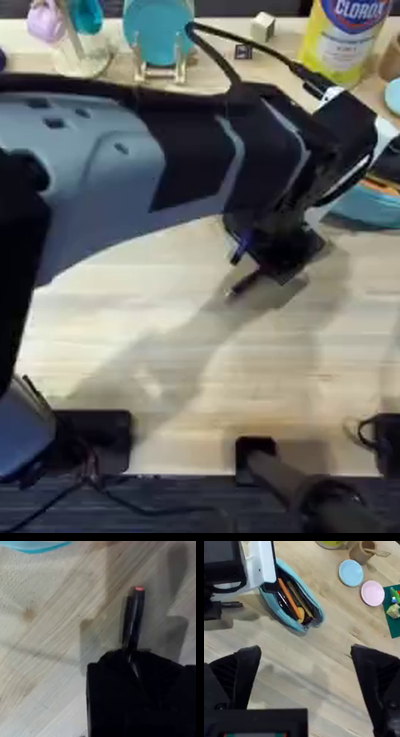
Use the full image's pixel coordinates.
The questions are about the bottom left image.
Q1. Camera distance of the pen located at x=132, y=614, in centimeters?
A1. 19.0 cm

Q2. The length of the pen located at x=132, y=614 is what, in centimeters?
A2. 7.0 cm

